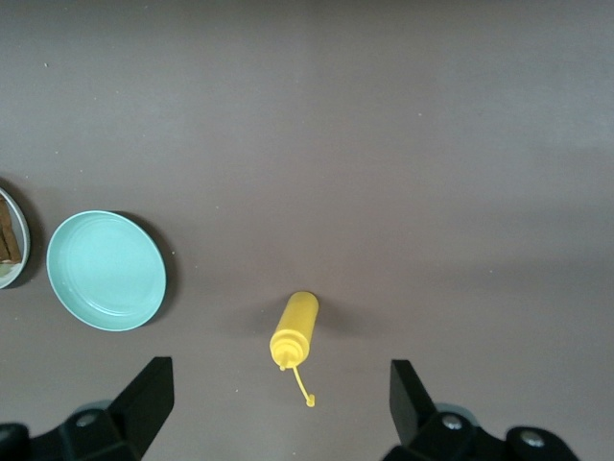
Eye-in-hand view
In the comparison between the spot at pixel <483, 134> and the spot at pixel <277, 283>, the closer to the camera is the spot at pixel <483, 134>.
Measured from the camera, the spot at pixel <326, 359> is 59.7 cm away.
The Euclidean distance from the spot at pixel <430, 51> to the spot at pixel <293, 132> measures 20.8 cm.
Looking through the camera, the spot at pixel <293, 132> is about 52.3 cm away.
